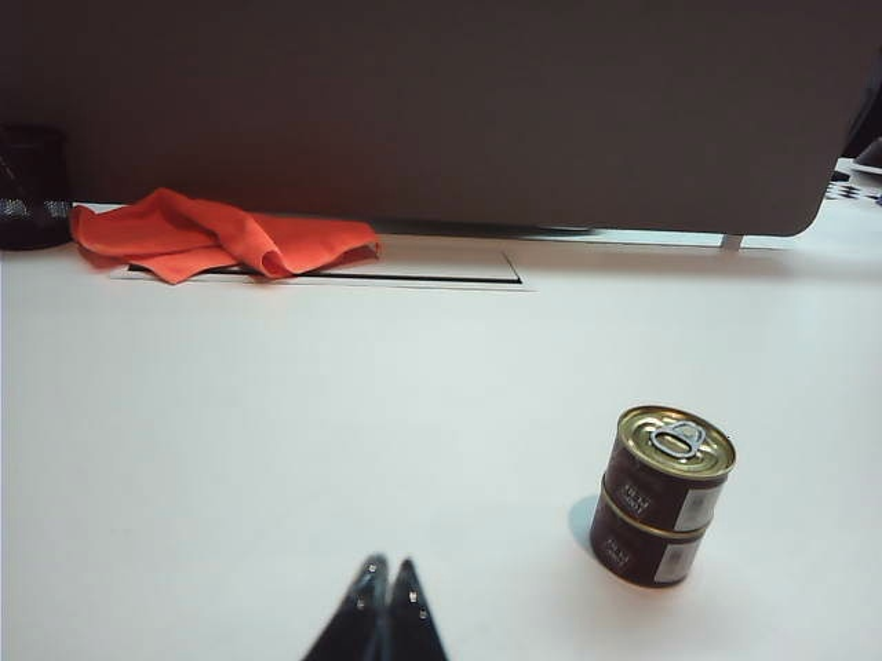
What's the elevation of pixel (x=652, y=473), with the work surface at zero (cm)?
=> roughly 6.7 centimetres
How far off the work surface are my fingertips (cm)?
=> roughly 16.7 centimetres
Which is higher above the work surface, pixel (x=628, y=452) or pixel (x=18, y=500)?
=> pixel (x=628, y=452)
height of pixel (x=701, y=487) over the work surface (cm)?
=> roughly 6.7 centimetres
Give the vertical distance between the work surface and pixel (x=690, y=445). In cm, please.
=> roughly 7.2 centimetres
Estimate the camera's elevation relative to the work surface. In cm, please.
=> roughly 24.5 centimetres
